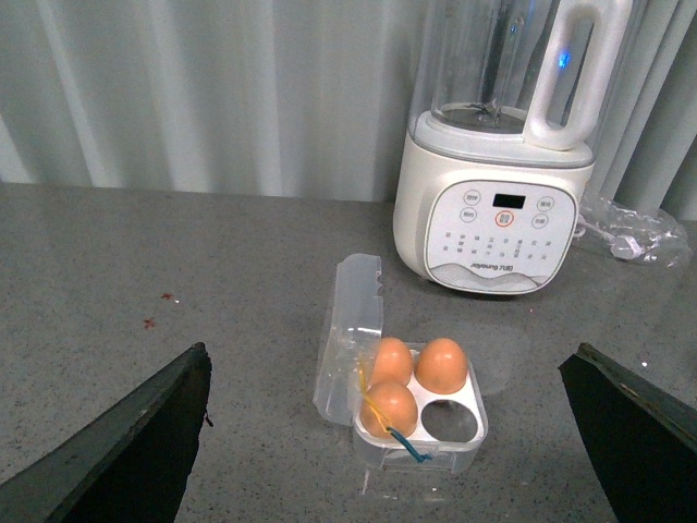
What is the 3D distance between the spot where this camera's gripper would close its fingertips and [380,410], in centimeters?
19.2

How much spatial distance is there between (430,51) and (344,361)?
35.8cm

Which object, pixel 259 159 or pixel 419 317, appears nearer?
pixel 419 317

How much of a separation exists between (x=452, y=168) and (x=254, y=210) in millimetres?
364

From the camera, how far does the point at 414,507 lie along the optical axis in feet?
0.945

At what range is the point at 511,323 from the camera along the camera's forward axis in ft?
1.540

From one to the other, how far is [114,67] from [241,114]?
0.186 metres

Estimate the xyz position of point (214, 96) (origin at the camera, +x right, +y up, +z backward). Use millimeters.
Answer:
(-194, 248, -626)

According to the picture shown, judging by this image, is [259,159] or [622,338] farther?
[259,159]

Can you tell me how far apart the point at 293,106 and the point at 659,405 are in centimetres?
62.5

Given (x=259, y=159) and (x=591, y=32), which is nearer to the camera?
(x=591, y=32)

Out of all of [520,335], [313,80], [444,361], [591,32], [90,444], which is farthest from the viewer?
[313,80]

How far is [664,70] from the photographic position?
571 millimetres

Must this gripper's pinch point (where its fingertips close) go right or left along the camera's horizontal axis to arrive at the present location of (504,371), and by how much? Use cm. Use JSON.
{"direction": "right", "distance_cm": 13.8}

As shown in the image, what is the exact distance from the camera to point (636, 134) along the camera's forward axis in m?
0.619

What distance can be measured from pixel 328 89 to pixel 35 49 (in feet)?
1.365

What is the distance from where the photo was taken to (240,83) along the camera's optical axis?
61.7 centimetres

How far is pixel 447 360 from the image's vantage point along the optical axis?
32.9 cm

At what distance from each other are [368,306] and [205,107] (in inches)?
19.96

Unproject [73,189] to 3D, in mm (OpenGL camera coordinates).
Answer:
(-469, 135, -737)

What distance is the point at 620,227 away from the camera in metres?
0.595

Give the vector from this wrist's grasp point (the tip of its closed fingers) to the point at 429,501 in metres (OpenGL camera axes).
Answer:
(0.046, -0.136, -0.190)

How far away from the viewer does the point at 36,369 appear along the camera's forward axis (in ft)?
1.239

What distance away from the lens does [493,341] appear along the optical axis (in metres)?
0.442

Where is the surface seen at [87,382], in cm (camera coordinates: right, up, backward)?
(-22.1, -9.8, -36.6)

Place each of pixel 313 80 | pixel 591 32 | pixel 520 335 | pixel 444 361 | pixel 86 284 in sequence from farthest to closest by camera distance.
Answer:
1. pixel 313 80
2. pixel 86 284
3. pixel 520 335
4. pixel 591 32
5. pixel 444 361

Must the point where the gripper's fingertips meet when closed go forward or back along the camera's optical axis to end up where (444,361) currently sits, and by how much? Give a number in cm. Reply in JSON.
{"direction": "forward", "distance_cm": 22.6}
